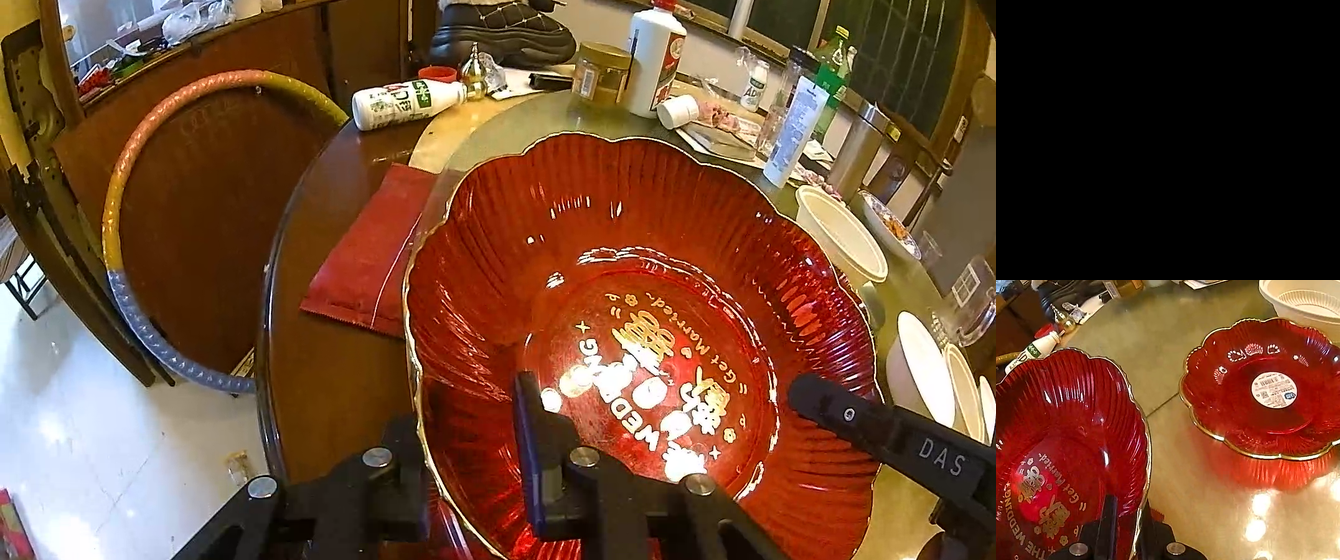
- What is the distance between the camera and the surface at (1148, 359)? Use a full sentence.
- The surface at (1148, 359) is at a depth of 33.1 centimeters.
- Between the surface at (1038, 356) and the surface at (1090, 370), what's closest to the camera? Use a full sentence.
- Of the surface at (1090, 370) and the surface at (1038, 356), the one nearer the lens is the surface at (1090, 370).
- Give an estimate of the distance between the surface at (1090, 370) and the counter at pixel (1292, 523). Use a full sentence.
- The estimated distance from the counter at pixel (1292, 523) to the surface at (1090, 370) is 19.1 centimeters.
